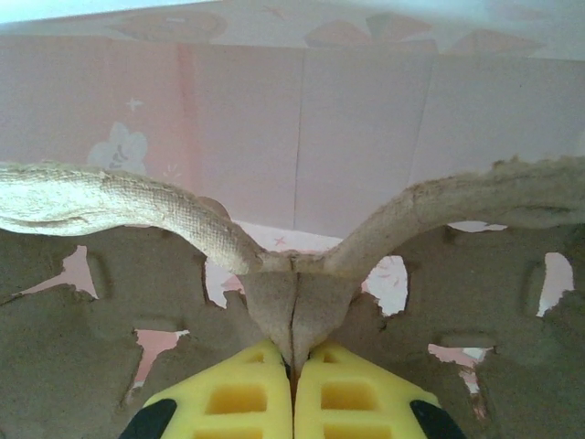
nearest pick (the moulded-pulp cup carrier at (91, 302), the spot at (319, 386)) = The spot at (319, 386).
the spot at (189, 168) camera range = 23.8 cm.
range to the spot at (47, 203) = 7.6 cm.
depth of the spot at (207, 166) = 23.3 cm.
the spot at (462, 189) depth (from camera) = 6.9 cm.
